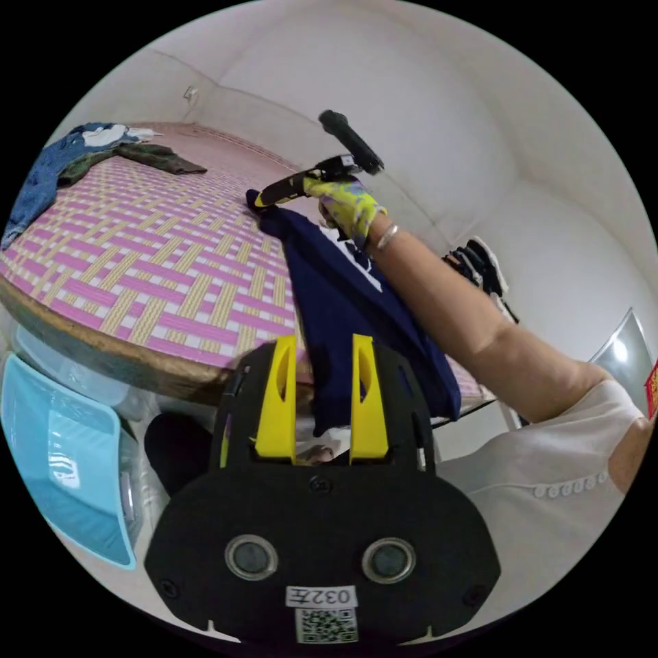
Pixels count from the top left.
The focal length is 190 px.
> ok so the spot at pixel (x=419, y=231) and the spot at pixel (x=471, y=276), which one is further away from the camera in this shot
The spot at pixel (x=419, y=231).
> What depth does the camera see the spot at pixel (x=430, y=185) at in centimeters?
161.7 centimeters.
> farther from camera: the spot at pixel (x=411, y=215) than the spot at pixel (x=173, y=304)? Reply YES or NO.
YES.
> Could you estimate how far the spot at pixel (x=289, y=241) is from the camera in centimeters?
30.3 centimeters.
> Say how far the spot at pixel (x=411, y=215) is from the spot at pixel (x=471, y=276). Use centimeters.
146.9 centimeters.
> Is the spot at pixel (x=491, y=262) more than 180 centimeters from where the picture was taken? Reply YES or NO.
NO.
> Distance, the spot at pixel (x=173, y=304) to the spot at pixel (x=491, y=262) in centimeters?
139.5 centimeters.
